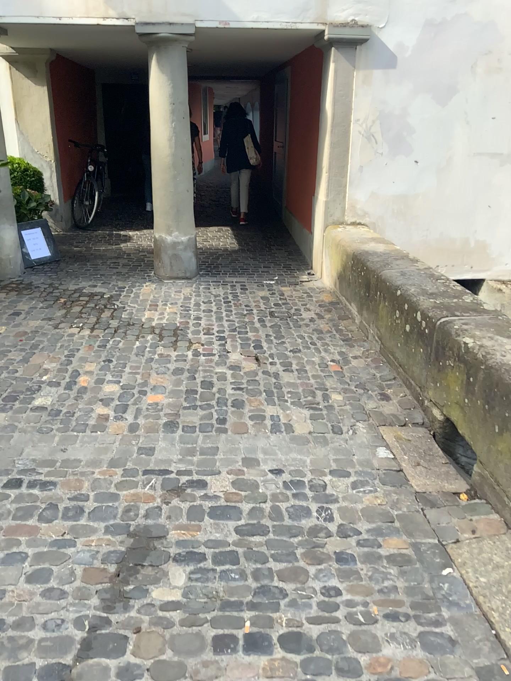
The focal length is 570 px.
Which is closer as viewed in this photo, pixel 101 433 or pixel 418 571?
pixel 418 571

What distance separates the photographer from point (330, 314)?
4809mm

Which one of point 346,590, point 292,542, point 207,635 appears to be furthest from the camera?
point 292,542

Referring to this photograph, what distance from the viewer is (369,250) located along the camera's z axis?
4.65 metres

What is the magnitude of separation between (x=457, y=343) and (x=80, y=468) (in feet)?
6.29

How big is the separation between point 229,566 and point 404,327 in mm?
1939

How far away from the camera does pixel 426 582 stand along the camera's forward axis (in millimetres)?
2084

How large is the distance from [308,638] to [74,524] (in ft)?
3.37

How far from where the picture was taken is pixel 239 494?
2.50m

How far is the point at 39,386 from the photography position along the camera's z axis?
3.44 m

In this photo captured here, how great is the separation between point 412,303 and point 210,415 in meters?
1.37

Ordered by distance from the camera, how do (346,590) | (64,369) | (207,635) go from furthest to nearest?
(64,369)
(346,590)
(207,635)

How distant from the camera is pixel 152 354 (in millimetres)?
3926

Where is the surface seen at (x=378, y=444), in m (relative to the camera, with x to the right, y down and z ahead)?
(0.65, 0.59, 2.98)

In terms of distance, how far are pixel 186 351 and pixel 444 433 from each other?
179cm

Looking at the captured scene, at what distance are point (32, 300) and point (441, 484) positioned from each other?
377 cm

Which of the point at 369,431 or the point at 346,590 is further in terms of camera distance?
the point at 369,431

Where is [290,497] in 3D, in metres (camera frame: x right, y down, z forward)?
(0.16, 0.73, 2.51)

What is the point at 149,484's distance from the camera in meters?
2.55

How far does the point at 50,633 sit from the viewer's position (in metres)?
1.79

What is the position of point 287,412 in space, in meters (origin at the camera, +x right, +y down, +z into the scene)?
(0.19, 0.45, 3.24)

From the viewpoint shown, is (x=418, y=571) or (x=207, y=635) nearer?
(x=207, y=635)

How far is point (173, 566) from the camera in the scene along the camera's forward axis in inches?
82.2
